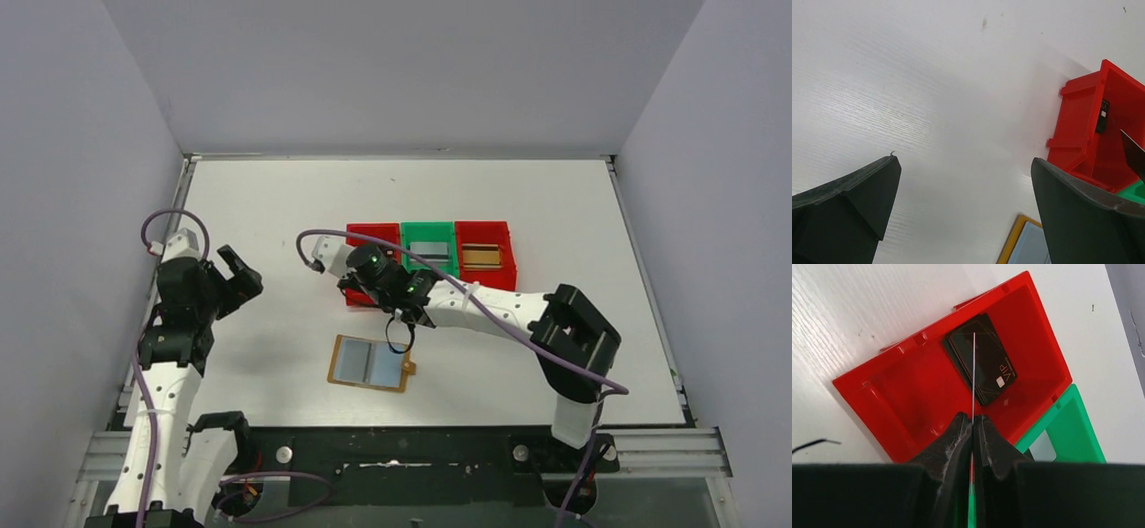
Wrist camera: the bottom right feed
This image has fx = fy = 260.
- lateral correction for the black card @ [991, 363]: Right 1.9 centimetres
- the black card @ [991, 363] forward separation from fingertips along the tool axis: 12.2 centimetres
